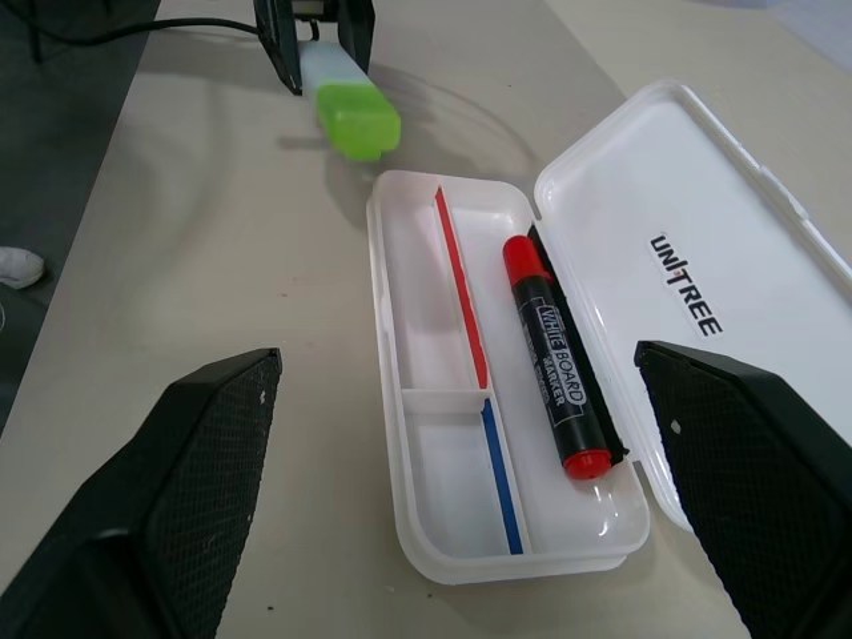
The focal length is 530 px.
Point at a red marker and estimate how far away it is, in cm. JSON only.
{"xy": [581, 445], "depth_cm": 19.9}
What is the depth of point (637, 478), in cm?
19.9
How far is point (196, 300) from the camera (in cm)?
23.2
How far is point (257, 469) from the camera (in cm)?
8.9
